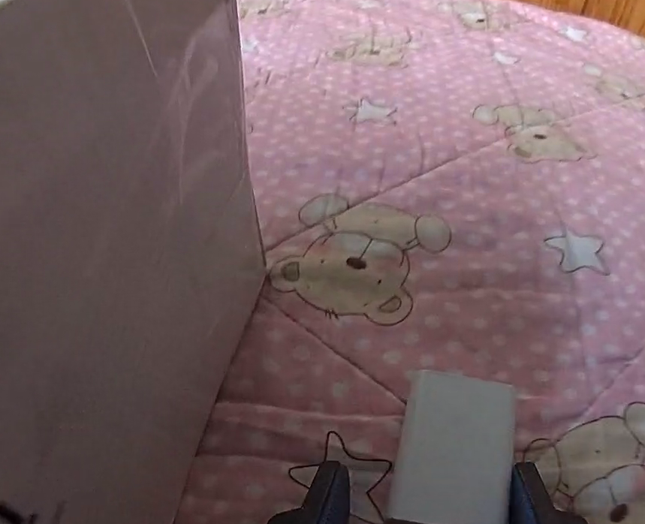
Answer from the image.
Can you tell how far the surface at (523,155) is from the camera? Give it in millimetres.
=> The surface at (523,155) sits about 212 mm away.
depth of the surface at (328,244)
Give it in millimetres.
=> 177 mm.
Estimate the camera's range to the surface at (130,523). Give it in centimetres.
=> Around 8.7 cm.
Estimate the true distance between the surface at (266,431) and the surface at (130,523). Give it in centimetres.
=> About 5.3 cm.
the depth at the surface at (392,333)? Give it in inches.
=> Roughly 5.9 in from the viewpoint.
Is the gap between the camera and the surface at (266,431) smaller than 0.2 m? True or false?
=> true
